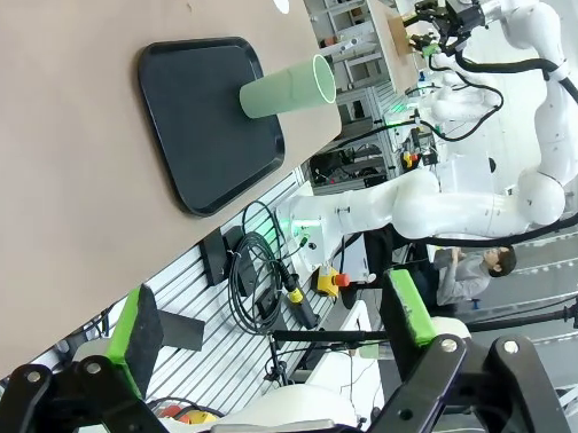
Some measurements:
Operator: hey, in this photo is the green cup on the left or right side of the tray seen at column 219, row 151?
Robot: Right
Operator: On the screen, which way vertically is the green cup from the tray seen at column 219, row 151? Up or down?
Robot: Up
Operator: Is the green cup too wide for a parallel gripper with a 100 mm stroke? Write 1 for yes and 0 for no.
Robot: 0
